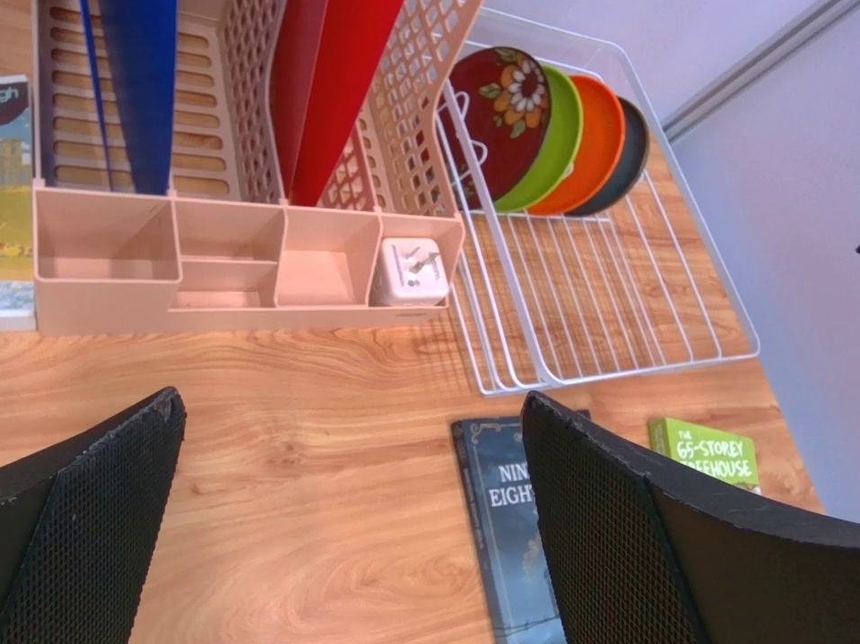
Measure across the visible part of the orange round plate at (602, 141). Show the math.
Physical size ≈ 13.3 cm
Edges: (564, 212), (605, 85)
Apparent size = √((605 − 564)² + (212 − 85)²) = 133 px
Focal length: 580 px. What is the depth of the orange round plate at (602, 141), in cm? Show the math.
Distance = focal length × physical size ÷ apparent size = 580 × 13.3 ÷ 133 = 58.0 cm
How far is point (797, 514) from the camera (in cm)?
7.3
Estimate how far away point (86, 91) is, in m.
0.49
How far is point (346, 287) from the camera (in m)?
0.50
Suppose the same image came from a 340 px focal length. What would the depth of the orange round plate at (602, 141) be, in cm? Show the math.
Distance = focal length × physical size ÷ apparent size = 340 × 13.3 ÷ 133 = 34.0 cm
